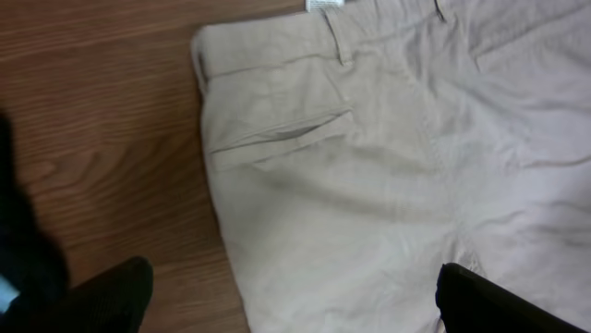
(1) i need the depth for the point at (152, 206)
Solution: 29.1cm
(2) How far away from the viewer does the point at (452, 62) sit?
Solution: 30.6cm
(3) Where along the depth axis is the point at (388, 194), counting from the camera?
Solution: 32.4cm
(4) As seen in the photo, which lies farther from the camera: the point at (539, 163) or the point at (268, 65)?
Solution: the point at (539, 163)
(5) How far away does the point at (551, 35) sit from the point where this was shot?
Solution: 31.5cm
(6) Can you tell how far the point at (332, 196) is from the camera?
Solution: 31.5cm
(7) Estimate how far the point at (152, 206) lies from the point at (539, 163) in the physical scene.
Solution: 42.6cm
